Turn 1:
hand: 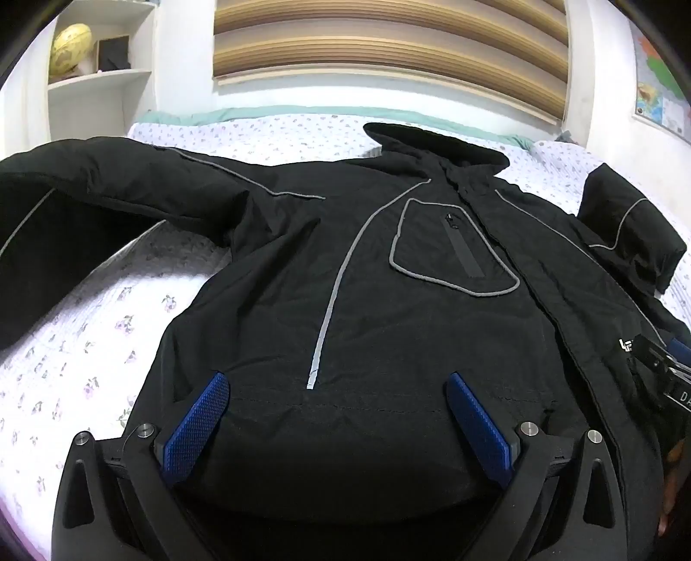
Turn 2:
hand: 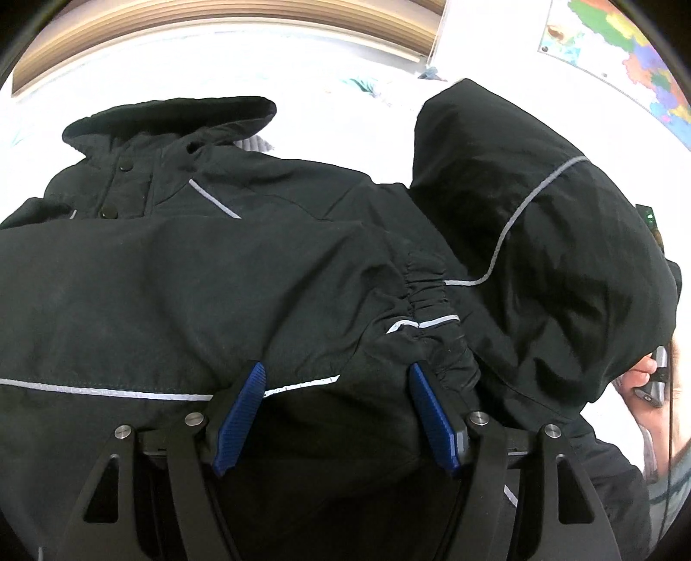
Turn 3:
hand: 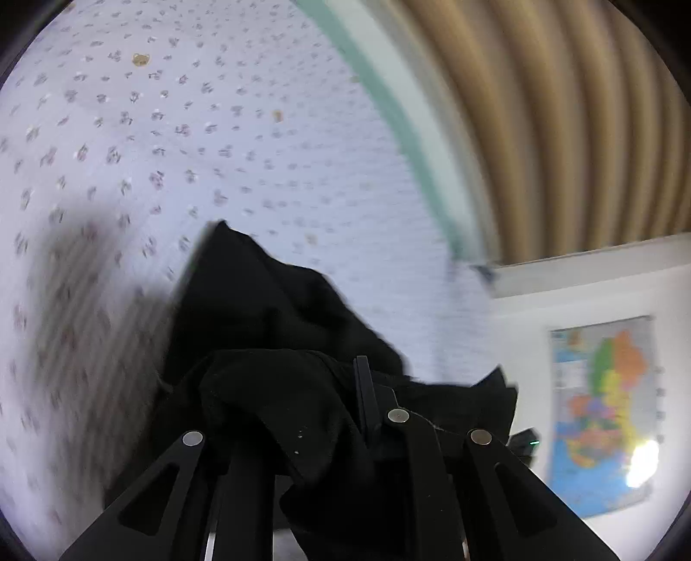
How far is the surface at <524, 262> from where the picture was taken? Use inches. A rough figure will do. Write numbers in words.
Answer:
Thirty-nine inches.
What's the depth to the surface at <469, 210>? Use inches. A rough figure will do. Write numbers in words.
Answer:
Thirty-four inches.
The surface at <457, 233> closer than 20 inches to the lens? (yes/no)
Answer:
No.
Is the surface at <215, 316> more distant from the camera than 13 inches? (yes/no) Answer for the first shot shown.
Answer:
No.
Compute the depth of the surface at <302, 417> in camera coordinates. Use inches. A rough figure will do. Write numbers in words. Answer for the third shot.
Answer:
Three inches.
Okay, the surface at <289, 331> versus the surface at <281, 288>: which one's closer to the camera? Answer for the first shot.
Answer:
The surface at <289, 331>.
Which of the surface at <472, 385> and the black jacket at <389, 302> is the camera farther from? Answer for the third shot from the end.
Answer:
The black jacket at <389, 302>.
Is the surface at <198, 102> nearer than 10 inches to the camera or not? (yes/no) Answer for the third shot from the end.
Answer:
No.
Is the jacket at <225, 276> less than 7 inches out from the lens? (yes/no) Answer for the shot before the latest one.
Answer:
Yes.
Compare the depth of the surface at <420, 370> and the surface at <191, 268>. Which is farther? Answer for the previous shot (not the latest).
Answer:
The surface at <191, 268>.
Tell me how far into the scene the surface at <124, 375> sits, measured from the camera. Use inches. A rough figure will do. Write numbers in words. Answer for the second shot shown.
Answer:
Four inches.
